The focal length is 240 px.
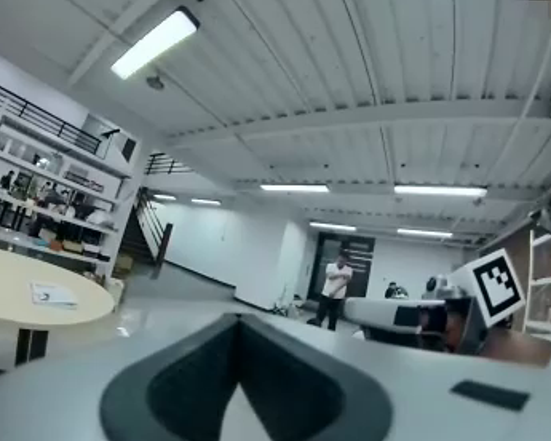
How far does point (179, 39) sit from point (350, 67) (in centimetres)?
142.8

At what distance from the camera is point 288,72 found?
2.007 metres

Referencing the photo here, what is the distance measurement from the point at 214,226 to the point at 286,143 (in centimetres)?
362.2

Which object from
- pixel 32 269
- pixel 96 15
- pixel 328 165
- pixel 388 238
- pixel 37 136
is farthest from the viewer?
pixel 388 238

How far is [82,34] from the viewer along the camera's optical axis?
1582 millimetres

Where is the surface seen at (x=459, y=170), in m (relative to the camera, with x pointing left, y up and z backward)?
(-2.604, 0.646, -3.014)

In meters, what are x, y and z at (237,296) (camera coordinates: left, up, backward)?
(0.910, -1.879, -5.786)

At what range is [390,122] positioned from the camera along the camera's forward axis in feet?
7.165

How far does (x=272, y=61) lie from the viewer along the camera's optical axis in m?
1.924

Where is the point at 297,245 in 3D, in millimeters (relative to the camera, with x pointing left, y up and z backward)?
(-561, -621, -6074)

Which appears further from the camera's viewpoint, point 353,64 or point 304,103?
point 304,103

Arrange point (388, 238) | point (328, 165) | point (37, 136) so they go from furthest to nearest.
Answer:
point (388, 238) → point (328, 165) → point (37, 136)

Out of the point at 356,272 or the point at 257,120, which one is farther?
the point at 356,272

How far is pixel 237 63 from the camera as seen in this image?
1990 millimetres

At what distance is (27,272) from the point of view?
0.860 meters

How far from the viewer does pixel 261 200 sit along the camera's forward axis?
5959mm

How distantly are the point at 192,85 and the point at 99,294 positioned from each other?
94.48 inches

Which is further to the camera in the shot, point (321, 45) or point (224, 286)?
point (224, 286)

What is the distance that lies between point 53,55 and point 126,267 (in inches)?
137.41

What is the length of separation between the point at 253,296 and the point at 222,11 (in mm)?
5460

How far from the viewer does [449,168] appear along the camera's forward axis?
3.031 metres

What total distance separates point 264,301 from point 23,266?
5.076 metres

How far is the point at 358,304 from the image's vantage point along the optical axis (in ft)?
0.827
